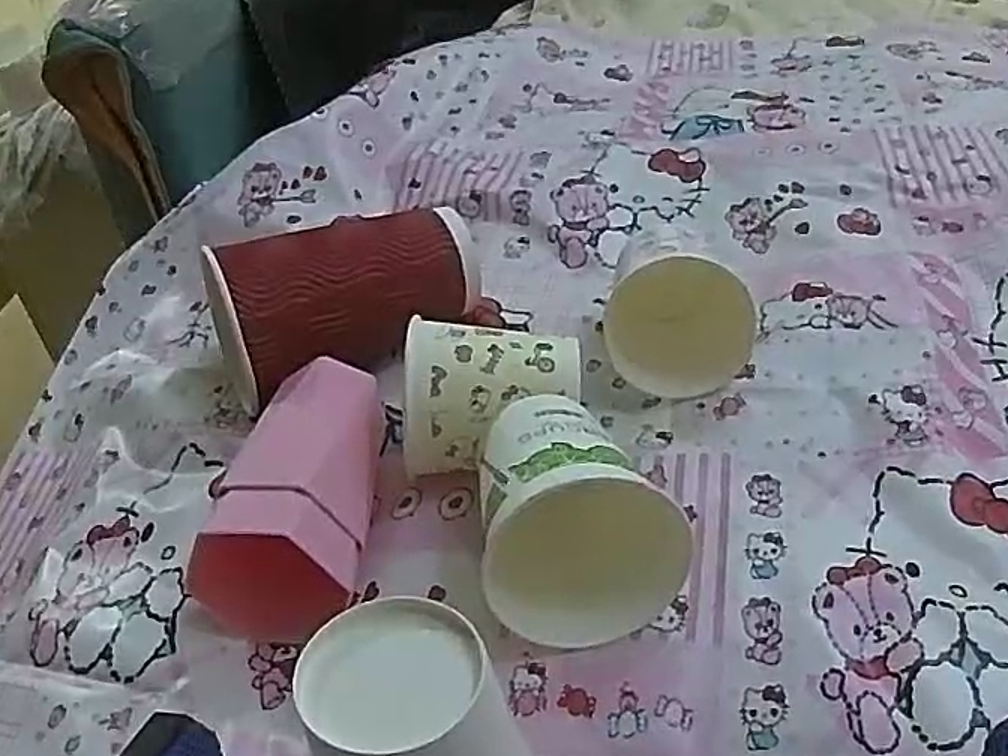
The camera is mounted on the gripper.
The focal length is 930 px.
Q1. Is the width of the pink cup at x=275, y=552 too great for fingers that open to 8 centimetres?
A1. No.

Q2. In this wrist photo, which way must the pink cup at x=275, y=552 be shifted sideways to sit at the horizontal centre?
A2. Right.

